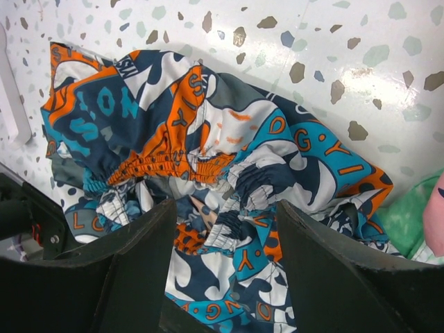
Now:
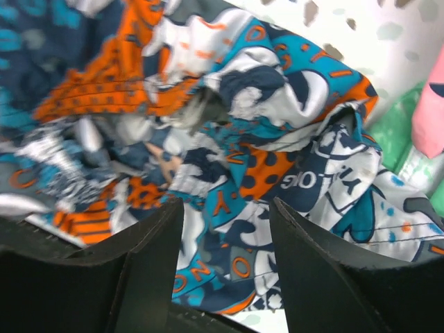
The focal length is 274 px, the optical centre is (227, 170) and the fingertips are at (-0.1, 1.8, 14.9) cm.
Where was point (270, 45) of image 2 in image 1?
[290, 135]
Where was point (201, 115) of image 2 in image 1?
[232, 186]
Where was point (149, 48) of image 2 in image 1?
[192, 127]
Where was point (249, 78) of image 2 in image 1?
[263, 176]
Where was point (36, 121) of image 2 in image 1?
[109, 185]
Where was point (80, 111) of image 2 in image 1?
[140, 175]
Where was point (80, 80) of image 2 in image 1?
[139, 156]
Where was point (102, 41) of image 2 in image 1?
[154, 127]
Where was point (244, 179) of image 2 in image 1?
[267, 240]
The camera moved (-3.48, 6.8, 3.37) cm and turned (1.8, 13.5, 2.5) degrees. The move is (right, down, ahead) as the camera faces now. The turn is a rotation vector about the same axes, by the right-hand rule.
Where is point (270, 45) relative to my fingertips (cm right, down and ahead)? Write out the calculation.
Match in image 1: (290, 135)
Lens distortion: small
Corrected for the turn = (290, 135) rotated by (-1.8, -13.5, -2.5) degrees = (223, 143)
Parallax in y = 143 − 45 = 98 px
Pixels from centre = 143 − 170 = -27 px
Depth = (focal length × move down − pixels from centre × move ahead) / parallax = (274 × 6.8 − (-27) × 3.37) / 98 = (1863.2 − (-90.99)) / 98 = 1954.19 / 98 = 19.9 cm
Right of the camera = (x − centre x) × depth / focal length = (270 − 227) × 19.9 / 274 = 3.1 cm
Down from the camera = (y − centre y) × depth / focal length = (45 − 170) × 19.9 / 274 = -9.1 cm
Offset = (right, down, depth) − fingertips = (3.1, -9.1, 19.9) − (-0.1, 1.8, 14.9) = (3.2, -10.9, 5.0) cm
Between the fingers? no
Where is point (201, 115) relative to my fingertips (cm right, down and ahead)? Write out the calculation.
Match in image 1: (232, 186)
Lens distortion: small
Corrected for the turn = (232, 186) rotated by (-1.8, -13.5, -2.5) degrees = (167, 196)
Parallax in y = 196 − 115 = 81 px
Pixels from centre = 196 − 170 = 26 px
Depth = (focal length × move down − pixels from centre × move ahead) / parallax = (274 × 6.8 − 26 × 3.37) / 81 = (1863.2 − 87.62) / 81 = 1775.58 / 81 = 21.9 cm
Right of the camera = (x − centre x) × depth / focal length = (201 − 227) × 21.9 / 274 = -2.1 cm
Down from the camera = (y − centre y) × depth / focal length = (115 − 170) × 21.9 / 274 = -4.4 cm
Offset = (right, down, depth) − fingertips = (-2.1, -4.4, 21.9) − (-0.1, 1.8, 14.9) = (-2.0, -6.2, 7.0) cm
Between the fingers? no
